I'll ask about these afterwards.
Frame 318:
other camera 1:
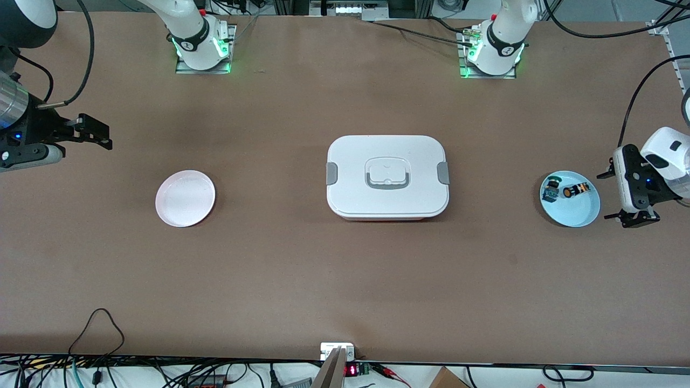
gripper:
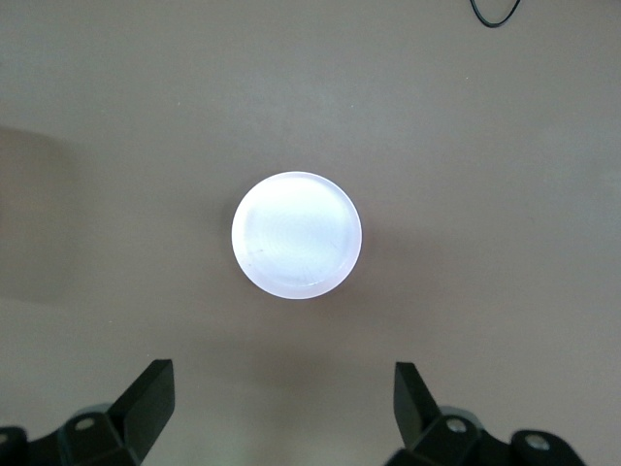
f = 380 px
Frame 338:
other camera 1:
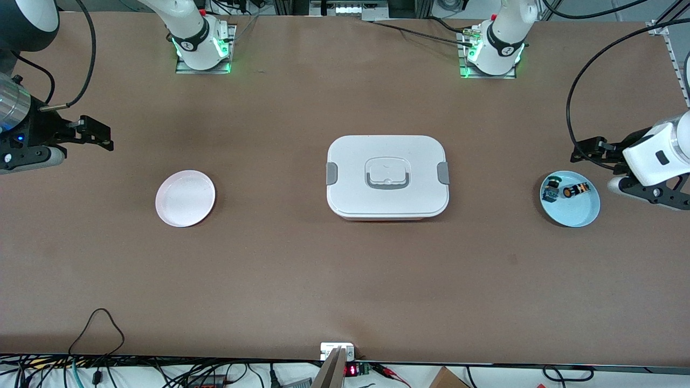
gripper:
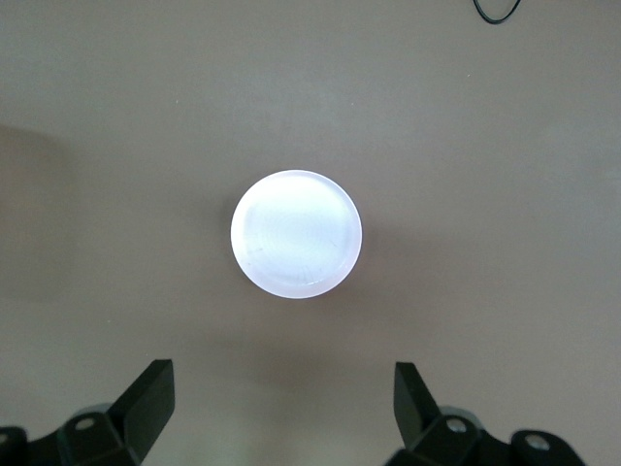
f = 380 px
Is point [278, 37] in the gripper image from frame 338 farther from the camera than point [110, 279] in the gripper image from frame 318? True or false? False
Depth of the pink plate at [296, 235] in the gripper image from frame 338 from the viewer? Approx. 547mm
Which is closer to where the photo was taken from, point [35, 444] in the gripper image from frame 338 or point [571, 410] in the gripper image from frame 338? Point [35, 444] in the gripper image from frame 338
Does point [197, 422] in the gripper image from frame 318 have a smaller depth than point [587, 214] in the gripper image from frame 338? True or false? False
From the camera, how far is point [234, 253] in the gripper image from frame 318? Approx. 561mm
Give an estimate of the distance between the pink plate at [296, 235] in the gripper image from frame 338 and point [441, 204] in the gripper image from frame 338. Approx. 214mm
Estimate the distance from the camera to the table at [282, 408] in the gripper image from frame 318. Approx. 609mm
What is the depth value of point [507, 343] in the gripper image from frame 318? Approx. 580mm
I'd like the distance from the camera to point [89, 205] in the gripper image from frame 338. Approx. 546mm
